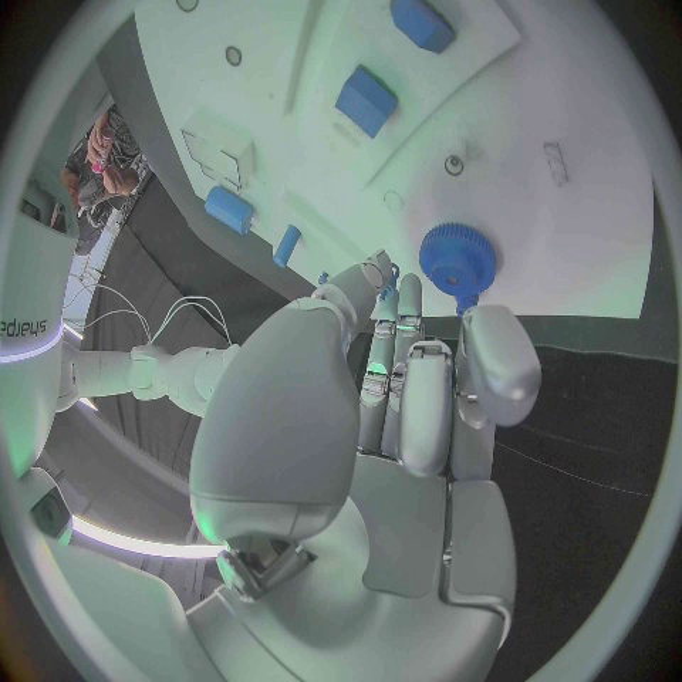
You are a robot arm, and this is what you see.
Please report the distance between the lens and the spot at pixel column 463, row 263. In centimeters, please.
~11.6 cm
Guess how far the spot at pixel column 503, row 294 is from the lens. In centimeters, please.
~13.1 cm
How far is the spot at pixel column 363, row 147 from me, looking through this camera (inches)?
~3.7 in
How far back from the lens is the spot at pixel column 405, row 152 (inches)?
~3.4 in
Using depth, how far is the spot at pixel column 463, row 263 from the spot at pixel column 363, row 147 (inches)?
~3.6 in
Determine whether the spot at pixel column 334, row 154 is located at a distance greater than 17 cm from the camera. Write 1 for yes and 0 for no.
0
